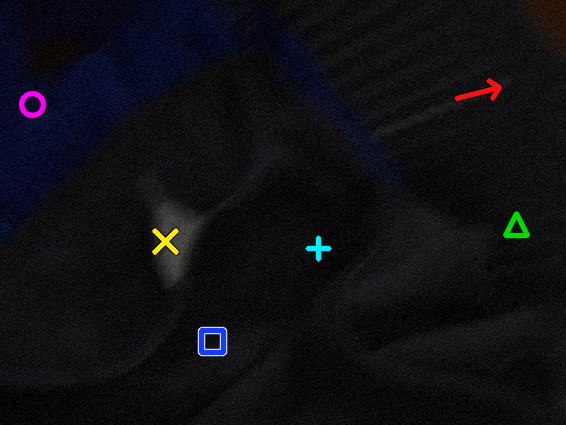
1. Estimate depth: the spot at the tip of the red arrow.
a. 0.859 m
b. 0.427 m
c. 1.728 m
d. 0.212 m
b. 0.427 m
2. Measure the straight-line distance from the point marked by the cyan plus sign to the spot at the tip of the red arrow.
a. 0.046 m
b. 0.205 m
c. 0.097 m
c. 0.097 m
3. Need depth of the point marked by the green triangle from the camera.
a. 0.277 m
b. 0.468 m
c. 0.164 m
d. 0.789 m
b. 0.468 m
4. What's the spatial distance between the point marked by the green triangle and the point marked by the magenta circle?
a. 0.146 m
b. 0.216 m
b. 0.216 m
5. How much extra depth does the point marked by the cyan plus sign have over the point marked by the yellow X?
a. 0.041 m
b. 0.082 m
b. 0.082 m
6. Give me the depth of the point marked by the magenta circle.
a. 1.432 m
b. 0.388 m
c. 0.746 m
b. 0.388 m
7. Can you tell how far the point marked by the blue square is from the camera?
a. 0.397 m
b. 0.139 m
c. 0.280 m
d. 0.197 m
a. 0.397 m
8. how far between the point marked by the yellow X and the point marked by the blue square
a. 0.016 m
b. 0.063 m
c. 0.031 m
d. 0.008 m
b. 0.063 m
